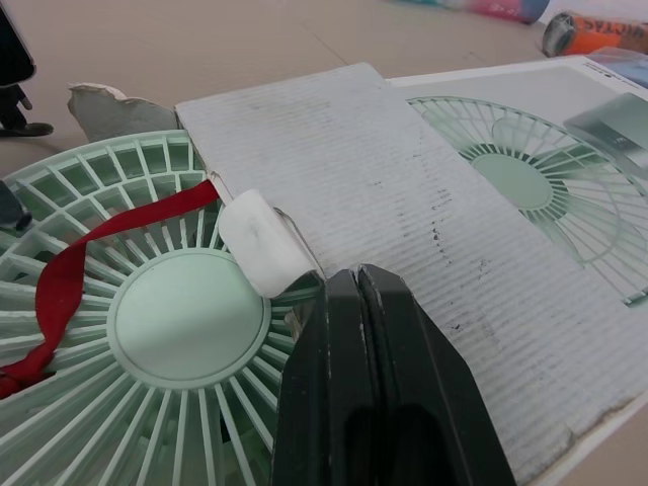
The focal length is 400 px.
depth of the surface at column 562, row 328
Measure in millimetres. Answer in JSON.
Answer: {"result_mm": 104}
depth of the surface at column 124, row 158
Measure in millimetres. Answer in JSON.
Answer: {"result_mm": 131}
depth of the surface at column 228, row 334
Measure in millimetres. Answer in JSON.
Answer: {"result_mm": 96}
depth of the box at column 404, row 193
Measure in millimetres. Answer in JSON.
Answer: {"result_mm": 128}
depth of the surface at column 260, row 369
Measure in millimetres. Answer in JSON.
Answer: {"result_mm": 93}
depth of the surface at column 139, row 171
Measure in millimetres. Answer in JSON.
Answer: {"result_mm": 132}
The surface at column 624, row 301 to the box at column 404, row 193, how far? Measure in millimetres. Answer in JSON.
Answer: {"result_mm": 71}
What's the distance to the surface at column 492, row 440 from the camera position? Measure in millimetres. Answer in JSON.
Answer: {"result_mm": 56}
